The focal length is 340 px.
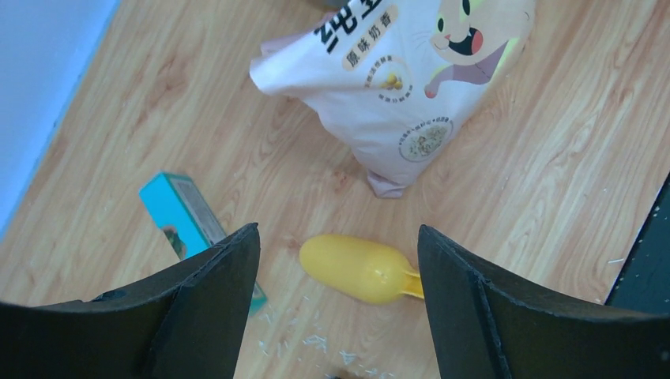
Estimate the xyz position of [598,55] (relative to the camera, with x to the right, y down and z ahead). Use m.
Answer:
(0.250, -0.133, 0.328)

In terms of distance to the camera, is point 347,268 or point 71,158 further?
point 71,158

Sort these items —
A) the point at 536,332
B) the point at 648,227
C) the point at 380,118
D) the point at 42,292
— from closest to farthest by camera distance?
the point at 536,332 < the point at 380,118 < the point at 648,227 < the point at 42,292

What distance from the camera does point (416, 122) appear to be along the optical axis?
10.69 inches

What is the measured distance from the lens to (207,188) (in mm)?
423

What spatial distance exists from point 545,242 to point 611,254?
54mm

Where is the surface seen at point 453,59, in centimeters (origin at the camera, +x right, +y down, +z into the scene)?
(8.5, -10.2, 25.9)

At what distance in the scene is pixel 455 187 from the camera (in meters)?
0.35

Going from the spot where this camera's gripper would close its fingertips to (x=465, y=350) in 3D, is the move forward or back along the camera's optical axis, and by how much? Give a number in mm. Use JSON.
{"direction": "back", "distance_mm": 55}

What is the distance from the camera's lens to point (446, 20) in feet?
0.81

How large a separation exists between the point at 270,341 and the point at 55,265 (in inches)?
13.39

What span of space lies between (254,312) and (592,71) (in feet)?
1.40

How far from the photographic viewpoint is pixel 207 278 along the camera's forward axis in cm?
8.9

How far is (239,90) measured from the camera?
0.43 metres

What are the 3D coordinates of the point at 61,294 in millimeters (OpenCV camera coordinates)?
(-383, 139, 462)

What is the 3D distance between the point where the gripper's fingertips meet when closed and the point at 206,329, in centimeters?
7.1

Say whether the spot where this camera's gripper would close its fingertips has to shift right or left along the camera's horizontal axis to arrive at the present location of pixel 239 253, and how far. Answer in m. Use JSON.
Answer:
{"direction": "left", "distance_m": 0.033}

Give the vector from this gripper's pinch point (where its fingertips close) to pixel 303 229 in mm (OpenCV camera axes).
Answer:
(-40, 24, 234)

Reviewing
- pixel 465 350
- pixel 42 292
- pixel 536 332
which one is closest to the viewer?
pixel 536 332

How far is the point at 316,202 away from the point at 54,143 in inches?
16.68

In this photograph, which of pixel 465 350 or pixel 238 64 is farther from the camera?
pixel 238 64

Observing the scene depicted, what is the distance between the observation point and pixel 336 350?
0.35 m

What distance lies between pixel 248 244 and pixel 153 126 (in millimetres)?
409

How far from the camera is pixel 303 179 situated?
1.282ft

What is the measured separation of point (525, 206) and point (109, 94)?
55.7 centimetres

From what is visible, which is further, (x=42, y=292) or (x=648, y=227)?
(x=42, y=292)

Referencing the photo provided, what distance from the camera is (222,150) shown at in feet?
1.39
